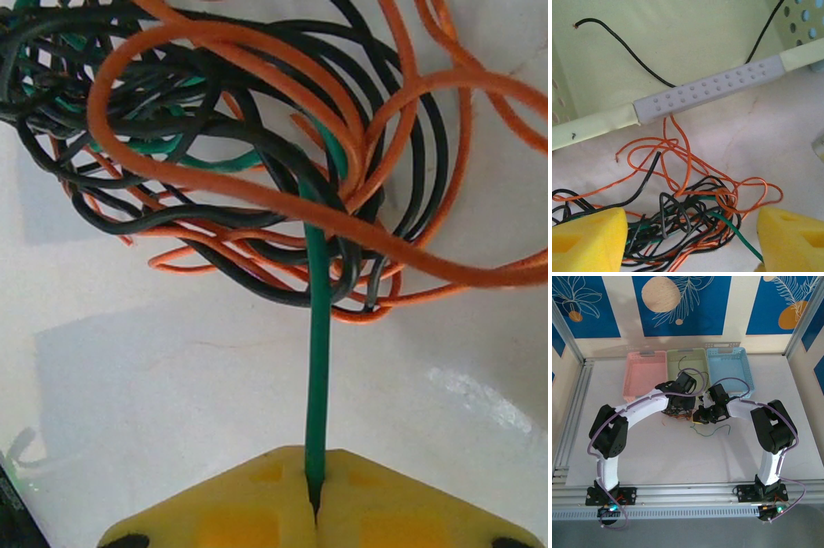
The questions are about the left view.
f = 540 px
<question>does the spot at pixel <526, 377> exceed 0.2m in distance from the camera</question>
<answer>no</answer>
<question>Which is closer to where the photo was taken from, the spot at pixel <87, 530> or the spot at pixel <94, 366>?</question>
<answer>Between the spot at pixel <87, 530> and the spot at pixel <94, 366>, the lens is nearest to the spot at pixel <94, 366>.</answer>
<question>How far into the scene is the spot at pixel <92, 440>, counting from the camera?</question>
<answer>The distance from the camera to the spot at pixel <92, 440> is 0.277m.</answer>
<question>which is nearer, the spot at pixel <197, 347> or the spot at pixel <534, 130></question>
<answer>Between the spot at pixel <534, 130> and the spot at pixel <197, 347>, the nearer to the camera turns out to be the spot at pixel <534, 130>.</answer>
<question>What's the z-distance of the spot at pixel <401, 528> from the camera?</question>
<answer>The camera sees the spot at pixel <401, 528> at a depth of 0.070m.</answer>
